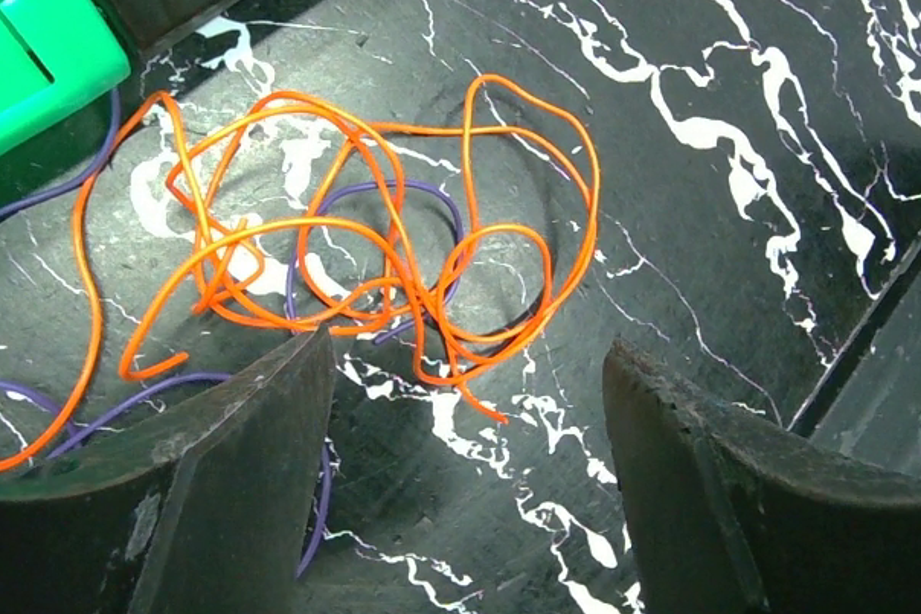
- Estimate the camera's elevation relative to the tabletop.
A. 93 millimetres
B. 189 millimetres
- B.
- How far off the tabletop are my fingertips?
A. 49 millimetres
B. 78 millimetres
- A.
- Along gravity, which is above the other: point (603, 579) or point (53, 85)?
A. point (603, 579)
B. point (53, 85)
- B.
